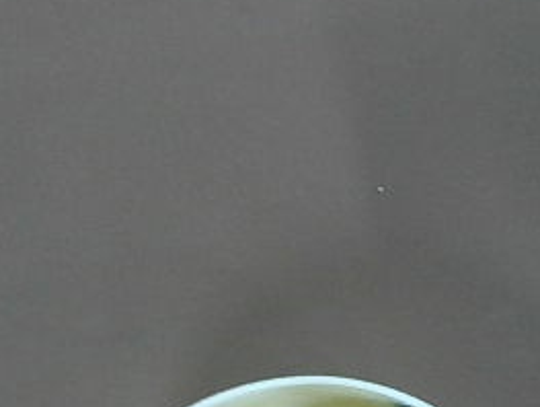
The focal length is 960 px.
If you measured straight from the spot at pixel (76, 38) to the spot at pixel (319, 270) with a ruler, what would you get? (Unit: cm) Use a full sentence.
The direct distance between the spot at pixel (76, 38) and the spot at pixel (319, 270) works out to 9.4 centimeters.
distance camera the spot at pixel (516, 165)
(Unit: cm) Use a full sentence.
In this image, the depth of the spot at pixel (516, 165) is roughly 27.6 centimeters.
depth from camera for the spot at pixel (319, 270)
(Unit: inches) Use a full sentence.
In camera coordinates, the spot at pixel (319, 270) has a depth of 10.6 inches.
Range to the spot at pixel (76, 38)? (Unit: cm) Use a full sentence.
The spot at pixel (76, 38) sits 26.8 centimeters from the camera.
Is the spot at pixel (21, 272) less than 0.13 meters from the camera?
No.
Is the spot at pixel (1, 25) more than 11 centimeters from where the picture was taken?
Yes.
